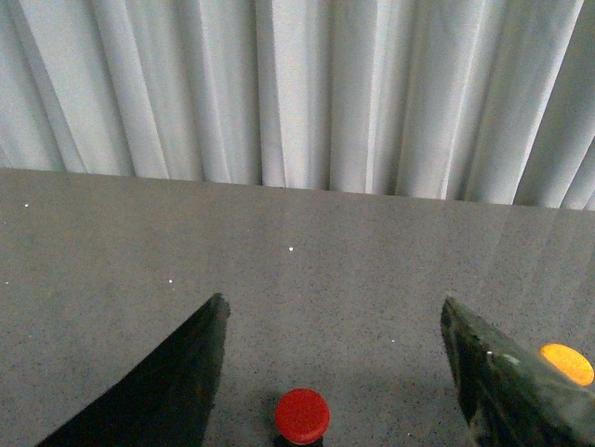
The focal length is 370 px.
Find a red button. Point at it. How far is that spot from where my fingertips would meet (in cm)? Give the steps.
Where the fingertips would meet: at (329, 307), depth ≈ 10.2 cm
Red button: at (302, 415), depth ≈ 25.0 cm
Ahead = object depth - fingertip depth = 25.0 - 10.2 = 14.8 cm
Right of the fingertips ≈ -0.5 cm
Down from the fingertips ≈ 10.5 cm
Total distance = √(ahead² + right² + down²) = √(14.8² + (-0.5)² + 10.5²) = 18.2 cm
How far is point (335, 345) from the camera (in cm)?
39.6
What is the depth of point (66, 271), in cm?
50.8
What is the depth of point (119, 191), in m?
0.729
